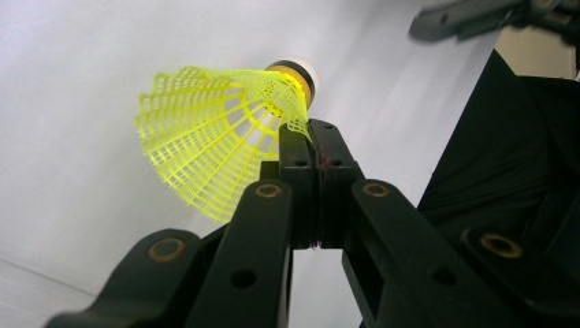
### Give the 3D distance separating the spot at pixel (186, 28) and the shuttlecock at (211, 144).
Roughly 7.5 cm in a straight line.

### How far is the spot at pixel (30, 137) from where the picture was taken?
Estimated at 14.9 cm.

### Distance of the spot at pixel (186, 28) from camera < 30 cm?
yes

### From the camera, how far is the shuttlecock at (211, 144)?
I'd say 14.5 cm.

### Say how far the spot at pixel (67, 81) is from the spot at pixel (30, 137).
About 3.4 cm, straight-line.

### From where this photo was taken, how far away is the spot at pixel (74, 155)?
About 15.5 cm.

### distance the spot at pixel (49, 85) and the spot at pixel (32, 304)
Best guess: 11.2 cm.

